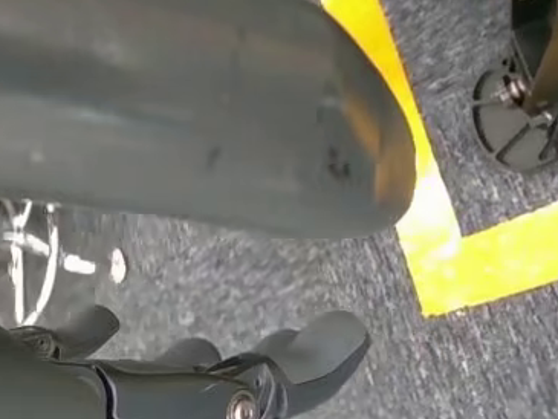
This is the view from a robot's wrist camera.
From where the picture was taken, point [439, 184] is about 80 cm away.
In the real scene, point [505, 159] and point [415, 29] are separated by 20 cm, point to point.
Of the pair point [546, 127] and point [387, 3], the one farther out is point [387, 3].
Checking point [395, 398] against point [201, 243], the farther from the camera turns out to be point [201, 243].
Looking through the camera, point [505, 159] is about 74 cm away.
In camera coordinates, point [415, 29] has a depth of 83 cm.
